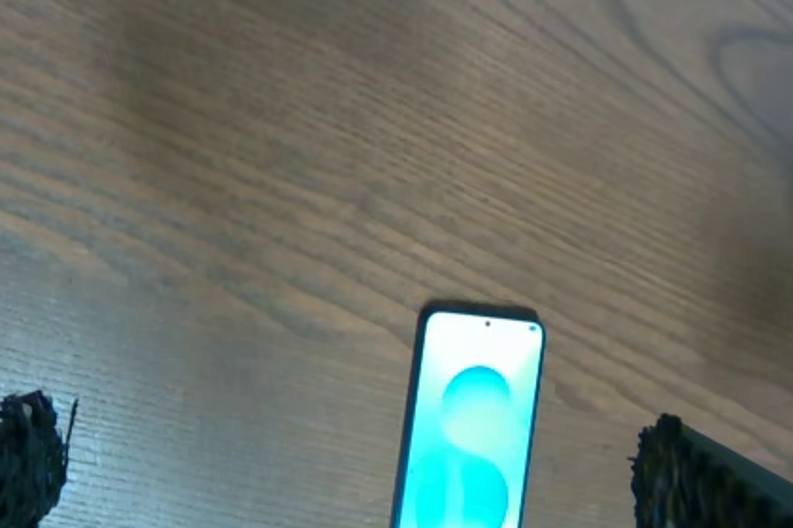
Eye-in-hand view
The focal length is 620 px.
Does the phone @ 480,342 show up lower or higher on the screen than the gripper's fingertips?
Higher
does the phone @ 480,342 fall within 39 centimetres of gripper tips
Yep
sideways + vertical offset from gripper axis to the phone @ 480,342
Right by 7.0 centimetres, then down by 11.8 centimetres
